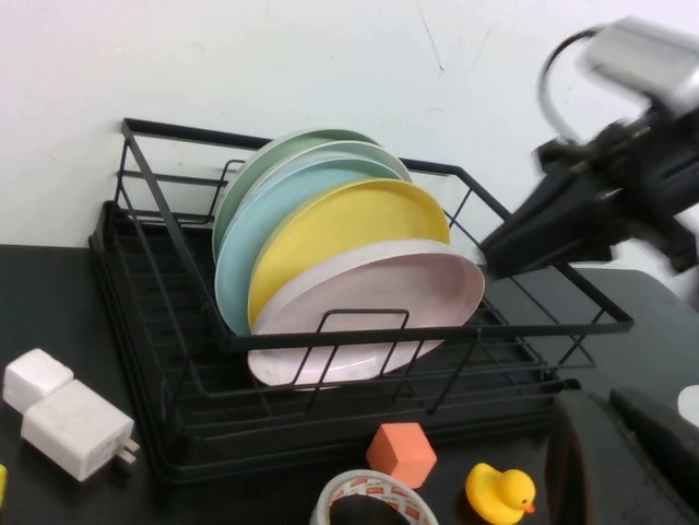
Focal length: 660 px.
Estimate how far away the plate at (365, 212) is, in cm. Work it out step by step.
Physical size ≈ 16.2 cm
Edge pixels: (252, 273), (431, 198)
Size in the image = √((431 - 252)² + (273 - 198)²) = 194 px
Distance from the camera = focal length · physical size / size in the image = 660 · 16.2 / 194 = 55.1 cm
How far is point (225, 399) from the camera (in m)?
0.549
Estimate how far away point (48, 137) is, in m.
0.609
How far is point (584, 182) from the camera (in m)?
0.402
